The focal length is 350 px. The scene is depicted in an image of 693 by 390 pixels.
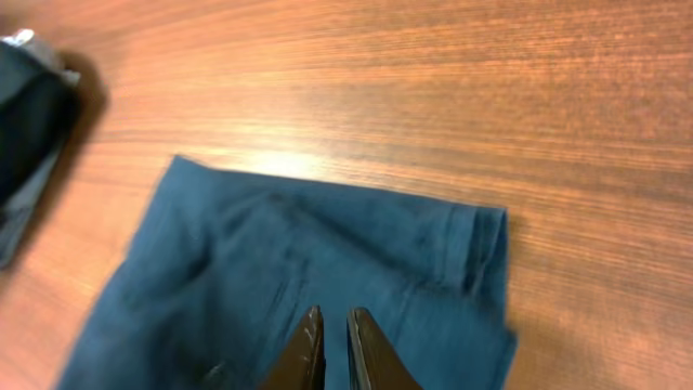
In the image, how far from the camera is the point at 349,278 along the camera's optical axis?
182 mm

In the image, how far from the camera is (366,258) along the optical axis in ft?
0.60

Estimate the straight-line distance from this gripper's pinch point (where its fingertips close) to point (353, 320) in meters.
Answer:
0.01

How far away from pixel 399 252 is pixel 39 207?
413mm

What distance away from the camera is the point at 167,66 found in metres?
0.34

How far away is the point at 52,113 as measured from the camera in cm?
35.8

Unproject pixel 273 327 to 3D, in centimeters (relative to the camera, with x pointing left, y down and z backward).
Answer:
(3.9, 7.4, -19.4)

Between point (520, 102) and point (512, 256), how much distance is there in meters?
0.08

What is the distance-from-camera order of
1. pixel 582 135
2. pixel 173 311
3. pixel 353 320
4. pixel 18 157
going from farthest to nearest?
pixel 18 157 → pixel 173 311 → pixel 582 135 → pixel 353 320

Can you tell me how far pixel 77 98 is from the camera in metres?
0.39

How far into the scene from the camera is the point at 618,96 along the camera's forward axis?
15.7 centimetres

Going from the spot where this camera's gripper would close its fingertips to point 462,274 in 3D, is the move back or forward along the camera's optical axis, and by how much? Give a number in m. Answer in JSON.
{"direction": "forward", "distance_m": 0.065}

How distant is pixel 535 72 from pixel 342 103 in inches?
4.37

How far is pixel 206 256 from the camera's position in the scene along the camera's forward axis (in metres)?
0.22

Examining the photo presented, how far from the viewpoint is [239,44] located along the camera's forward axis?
29.9 centimetres

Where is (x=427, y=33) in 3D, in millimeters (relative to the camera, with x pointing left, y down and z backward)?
(-51, -99, -215)

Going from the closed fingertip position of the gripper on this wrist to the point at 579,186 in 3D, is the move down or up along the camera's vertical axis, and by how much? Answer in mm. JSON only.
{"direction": "up", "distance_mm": 38}

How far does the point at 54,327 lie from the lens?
0.30 metres

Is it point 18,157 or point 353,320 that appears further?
point 18,157

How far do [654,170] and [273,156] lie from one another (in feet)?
0.67

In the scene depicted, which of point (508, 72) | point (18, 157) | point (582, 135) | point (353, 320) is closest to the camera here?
point (353, 320)

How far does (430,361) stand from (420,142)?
0.363ft

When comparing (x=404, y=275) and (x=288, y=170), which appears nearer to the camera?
(x=404, y=275)

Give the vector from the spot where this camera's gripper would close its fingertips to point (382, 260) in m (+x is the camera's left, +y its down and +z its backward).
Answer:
(-0.021, -0.001, -0.087)

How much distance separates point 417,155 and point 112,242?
0.886 ft

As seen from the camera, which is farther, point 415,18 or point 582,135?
point 415,18

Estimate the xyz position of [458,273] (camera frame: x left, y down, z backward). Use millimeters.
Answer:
(-53, 37, -161)
